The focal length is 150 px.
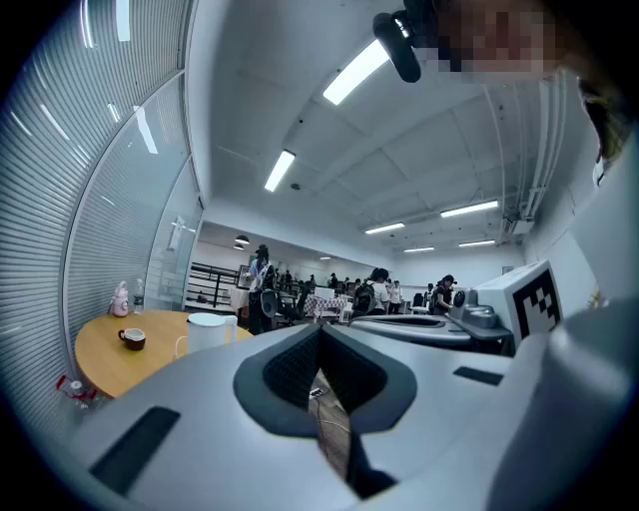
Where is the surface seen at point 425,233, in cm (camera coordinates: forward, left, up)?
(511.9, -411.4, 81.2)

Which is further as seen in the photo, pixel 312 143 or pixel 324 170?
pixel 324 170

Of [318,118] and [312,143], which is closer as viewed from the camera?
[318,118]

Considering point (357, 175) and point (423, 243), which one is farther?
point (423, 243)

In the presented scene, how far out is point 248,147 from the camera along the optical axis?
102.08 inches

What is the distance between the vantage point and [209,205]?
3131 millimetres

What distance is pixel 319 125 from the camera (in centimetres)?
212.5

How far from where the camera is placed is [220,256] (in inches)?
223.02

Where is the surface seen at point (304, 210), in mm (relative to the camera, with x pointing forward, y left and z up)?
(4642, 495, 1391)

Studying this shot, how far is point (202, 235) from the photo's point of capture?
16.911ft

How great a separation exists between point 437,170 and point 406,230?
300.8 centimetres

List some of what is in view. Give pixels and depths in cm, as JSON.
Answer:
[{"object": "kettle", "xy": [206, 332], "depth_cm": 41.5}]

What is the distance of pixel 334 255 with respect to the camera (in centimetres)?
519.2

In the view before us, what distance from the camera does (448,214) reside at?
2.64 meters

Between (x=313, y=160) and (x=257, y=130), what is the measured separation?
130.7 cm

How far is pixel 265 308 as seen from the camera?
90.57 inches

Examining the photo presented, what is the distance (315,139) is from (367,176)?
1.50 m

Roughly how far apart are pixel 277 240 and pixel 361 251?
347.9 cm
